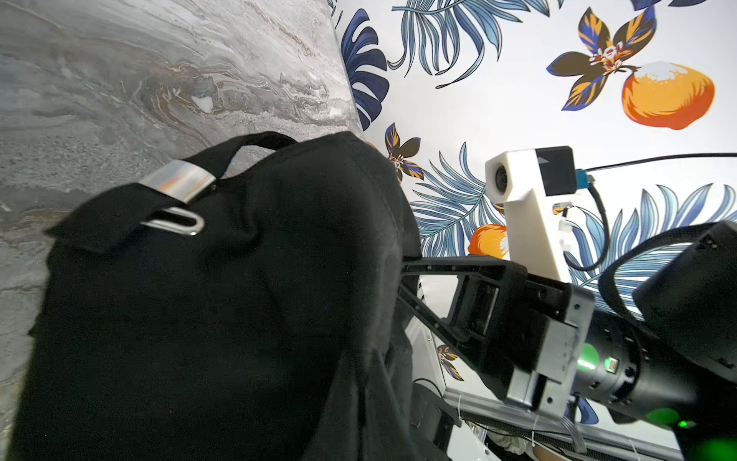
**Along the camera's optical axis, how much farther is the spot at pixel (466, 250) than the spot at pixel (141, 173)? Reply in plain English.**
By about 313 mm.

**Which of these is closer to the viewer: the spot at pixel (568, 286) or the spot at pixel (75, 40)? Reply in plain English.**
The spot at pixel (568, 286) is nearer the lens.

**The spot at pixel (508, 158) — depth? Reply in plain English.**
It's 213 mm away.

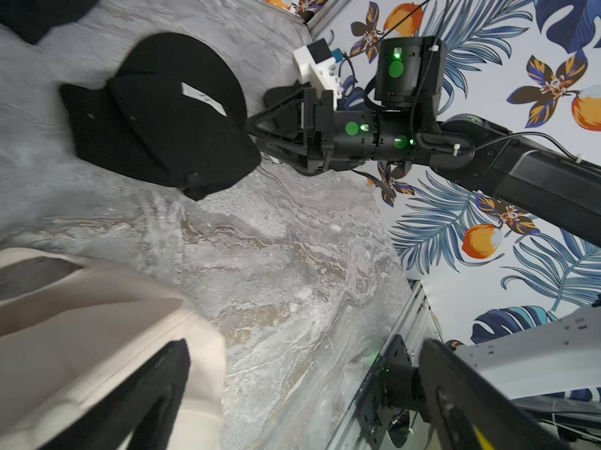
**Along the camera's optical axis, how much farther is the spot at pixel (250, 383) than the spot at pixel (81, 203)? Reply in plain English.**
By about 70 mm.

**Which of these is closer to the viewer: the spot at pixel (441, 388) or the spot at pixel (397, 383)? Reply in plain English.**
The spot at pixel (441, 388) is nearer the lens.

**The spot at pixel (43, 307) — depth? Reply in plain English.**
It's 183 mm away.

